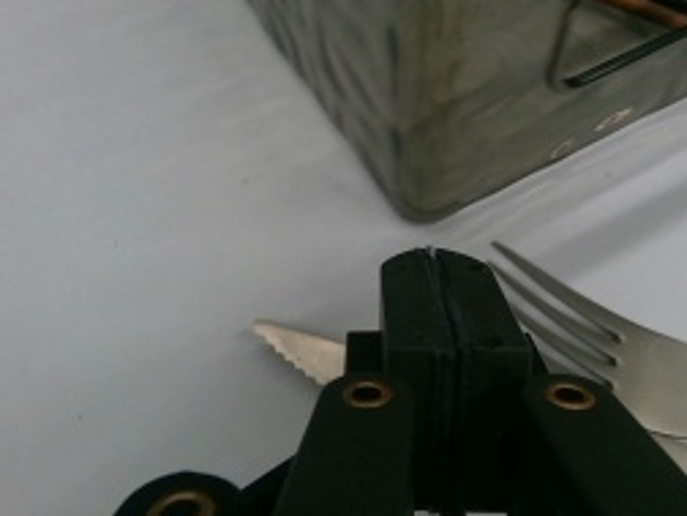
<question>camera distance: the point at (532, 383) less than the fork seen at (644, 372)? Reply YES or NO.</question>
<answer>YES</answer>
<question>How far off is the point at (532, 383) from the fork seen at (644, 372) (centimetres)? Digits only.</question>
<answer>6.7</answer>
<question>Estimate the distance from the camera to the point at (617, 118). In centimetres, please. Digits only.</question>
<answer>15.7</answer>
